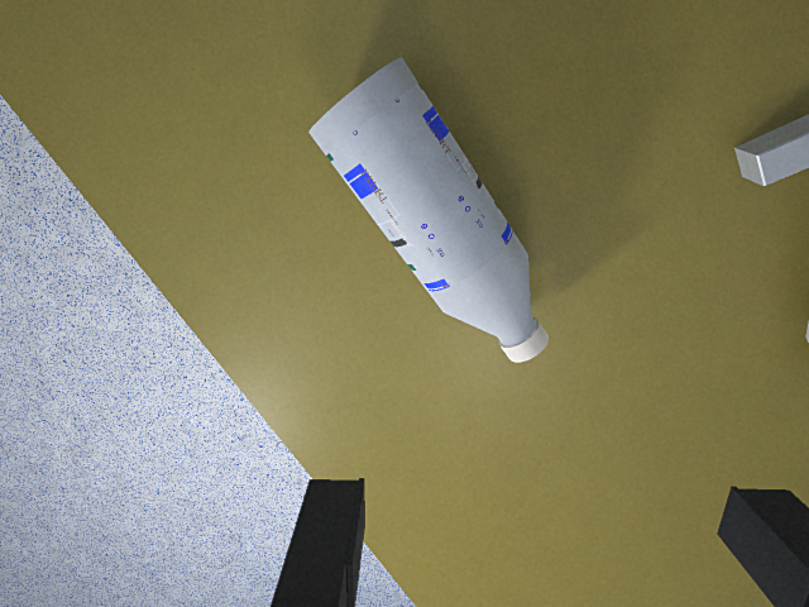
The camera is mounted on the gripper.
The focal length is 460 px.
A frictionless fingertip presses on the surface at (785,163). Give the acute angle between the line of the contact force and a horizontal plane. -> 90 degrees
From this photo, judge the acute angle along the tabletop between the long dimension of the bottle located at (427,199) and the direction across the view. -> 54 degrees
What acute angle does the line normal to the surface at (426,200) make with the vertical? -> 13 degrees
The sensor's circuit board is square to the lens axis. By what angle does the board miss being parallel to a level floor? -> 29 degrees
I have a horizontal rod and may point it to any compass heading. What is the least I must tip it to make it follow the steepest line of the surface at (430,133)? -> 55 degrees
